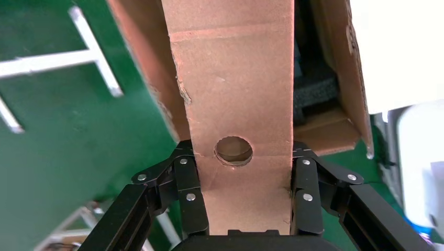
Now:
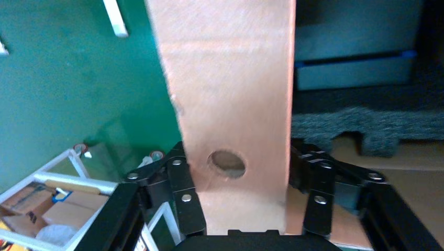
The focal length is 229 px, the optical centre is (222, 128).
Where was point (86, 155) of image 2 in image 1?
[96, 211]
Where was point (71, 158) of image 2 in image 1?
[84, 215]
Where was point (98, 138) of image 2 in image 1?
[106, 194]
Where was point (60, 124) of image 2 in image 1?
[72, 187]
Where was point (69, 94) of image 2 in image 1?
[78, 157]
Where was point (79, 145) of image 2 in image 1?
[90, 202]
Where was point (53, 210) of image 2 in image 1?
out of view
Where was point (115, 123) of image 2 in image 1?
[120, 175]
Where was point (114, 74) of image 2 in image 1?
[114, 132]
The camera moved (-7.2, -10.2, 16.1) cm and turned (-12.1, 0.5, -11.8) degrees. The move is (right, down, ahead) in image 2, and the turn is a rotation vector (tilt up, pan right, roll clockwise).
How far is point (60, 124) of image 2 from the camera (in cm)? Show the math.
Same point in image 1: (72, 187)
Lens distortion: small
Corrected for the turn = (72, 187) rotated by (12.1, -0.5, 11.8) degrees = (68, 107)
Shift in y = 107 - 124 = -17 px
Pixels from centre = 107 - 128 = -21 px
Depth = (focal length * move down - pixels from centre * move ahead) / shift = (229 * (-10.2) - (-21) * 16.1) / (-17) = (-2335.8 - (-338.1)) / (-17) = -1997.7 / (-17) = 117.5 cm
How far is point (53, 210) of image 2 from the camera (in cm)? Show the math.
Same point in image 1: out of view, so can't triangulate
Depth ~ 91.0 cm
